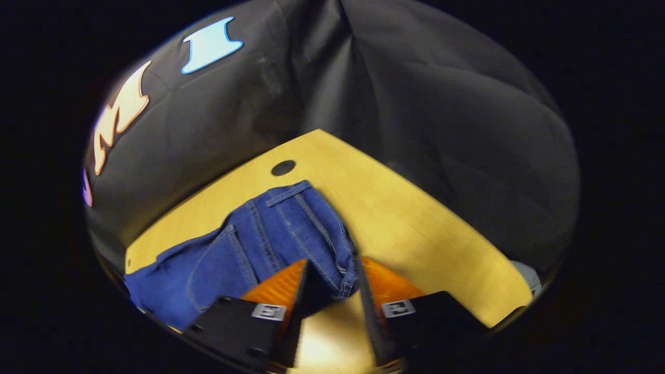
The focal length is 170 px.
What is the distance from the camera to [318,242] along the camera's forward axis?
156mm

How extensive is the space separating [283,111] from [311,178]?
280 millimetres

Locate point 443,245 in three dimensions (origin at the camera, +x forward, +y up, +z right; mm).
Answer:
(137, -65, 115)

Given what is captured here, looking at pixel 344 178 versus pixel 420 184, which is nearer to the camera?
pixel 344 178

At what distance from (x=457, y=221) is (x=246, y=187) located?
0.364 metres

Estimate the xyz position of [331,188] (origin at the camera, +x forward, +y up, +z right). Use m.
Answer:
(0.248, 0.004, -0.003)

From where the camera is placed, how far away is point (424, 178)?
581 millimetres

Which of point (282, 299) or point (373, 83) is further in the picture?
point (373, 83)

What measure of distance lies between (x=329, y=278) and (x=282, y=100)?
0.469 m

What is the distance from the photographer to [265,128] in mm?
400

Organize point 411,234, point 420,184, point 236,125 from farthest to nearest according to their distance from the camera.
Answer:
point 420,184
point 236,125
point 411,234

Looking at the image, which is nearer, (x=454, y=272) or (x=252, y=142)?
(x=454, y=272)

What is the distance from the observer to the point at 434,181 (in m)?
0.545

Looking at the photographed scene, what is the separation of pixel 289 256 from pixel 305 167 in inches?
8.24

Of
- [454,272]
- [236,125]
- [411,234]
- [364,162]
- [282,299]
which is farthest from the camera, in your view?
[236,125]

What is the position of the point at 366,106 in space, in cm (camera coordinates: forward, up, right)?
(53.9, 35.7, 12.2)

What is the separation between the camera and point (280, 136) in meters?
0.446

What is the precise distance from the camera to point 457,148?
0.417 meters

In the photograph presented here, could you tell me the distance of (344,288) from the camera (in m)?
0.115

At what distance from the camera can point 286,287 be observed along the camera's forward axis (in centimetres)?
8.6

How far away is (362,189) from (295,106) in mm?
365

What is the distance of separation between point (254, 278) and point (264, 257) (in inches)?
1.17

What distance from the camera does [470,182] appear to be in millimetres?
409
